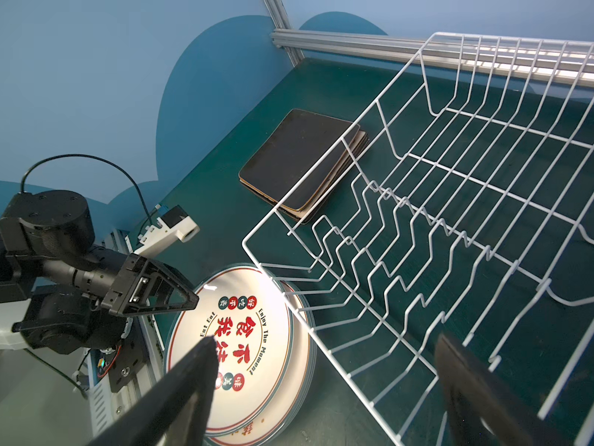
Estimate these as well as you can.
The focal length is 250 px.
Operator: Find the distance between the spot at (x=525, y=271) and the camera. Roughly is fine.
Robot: 0.27 metres.
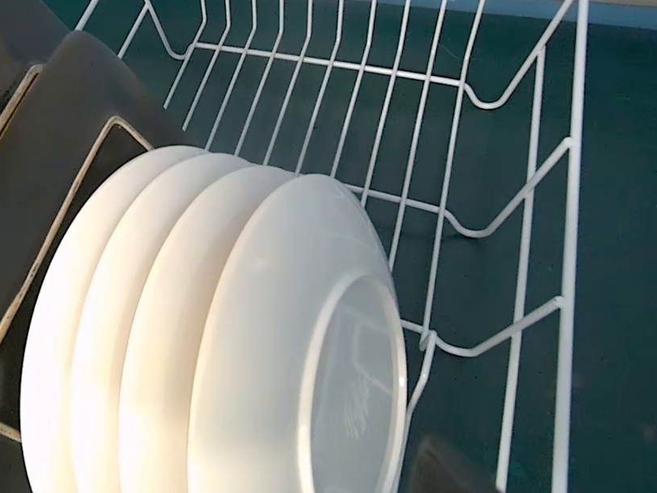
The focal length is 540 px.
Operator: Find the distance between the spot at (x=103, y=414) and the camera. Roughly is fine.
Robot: 0.20 metres.
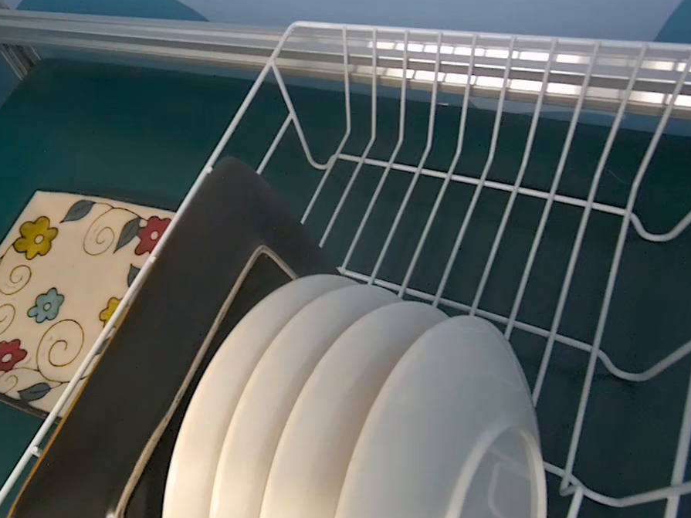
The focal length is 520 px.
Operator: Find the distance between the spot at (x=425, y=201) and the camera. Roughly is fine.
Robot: 0.48 metres.
